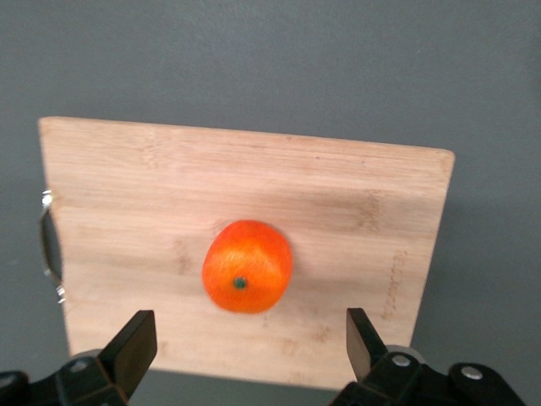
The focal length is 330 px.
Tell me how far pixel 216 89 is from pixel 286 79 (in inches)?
2.18

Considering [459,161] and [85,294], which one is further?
[85,294]

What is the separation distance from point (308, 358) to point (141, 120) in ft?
0.860

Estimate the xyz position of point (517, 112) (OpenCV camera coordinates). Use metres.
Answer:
(0.190, -0.073, 0.252)

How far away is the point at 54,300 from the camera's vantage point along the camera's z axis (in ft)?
1.058

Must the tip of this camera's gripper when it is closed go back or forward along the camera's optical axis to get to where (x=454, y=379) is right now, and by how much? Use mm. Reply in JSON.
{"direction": "back", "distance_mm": 69}

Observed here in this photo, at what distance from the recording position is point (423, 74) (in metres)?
0.248

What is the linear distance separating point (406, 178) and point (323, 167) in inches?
2.59

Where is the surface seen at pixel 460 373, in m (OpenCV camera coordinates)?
(0.056, 0.050, 0.097)

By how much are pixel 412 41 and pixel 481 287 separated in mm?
218

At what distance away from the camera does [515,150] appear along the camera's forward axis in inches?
10.21

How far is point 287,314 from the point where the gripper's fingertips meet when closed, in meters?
0.141

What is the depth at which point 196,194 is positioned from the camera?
0.892 ft

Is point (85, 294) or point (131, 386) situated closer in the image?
point (131, 386)

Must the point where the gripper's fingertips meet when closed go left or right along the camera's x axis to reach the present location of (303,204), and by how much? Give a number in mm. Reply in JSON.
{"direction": "right", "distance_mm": 35}

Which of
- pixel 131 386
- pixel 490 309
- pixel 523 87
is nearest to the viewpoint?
pixel 131 386

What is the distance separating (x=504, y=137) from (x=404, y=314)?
168 mm

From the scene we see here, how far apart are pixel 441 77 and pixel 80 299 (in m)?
0.370

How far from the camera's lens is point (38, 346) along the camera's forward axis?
339 mm

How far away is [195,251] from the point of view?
0.942 feet

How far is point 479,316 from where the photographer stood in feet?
0.986

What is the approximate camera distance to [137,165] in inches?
10.56

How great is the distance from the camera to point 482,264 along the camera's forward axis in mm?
286

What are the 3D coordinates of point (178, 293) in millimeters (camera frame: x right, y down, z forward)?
(-87, 80, 301)

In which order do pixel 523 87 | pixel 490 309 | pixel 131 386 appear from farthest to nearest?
pixel 490 309
pixel 523 87
pixel 131 386

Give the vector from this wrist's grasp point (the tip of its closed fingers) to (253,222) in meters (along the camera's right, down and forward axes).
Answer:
(-0.006, -0.049, 0.100)

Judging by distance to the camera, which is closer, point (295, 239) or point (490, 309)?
point (295, 239)
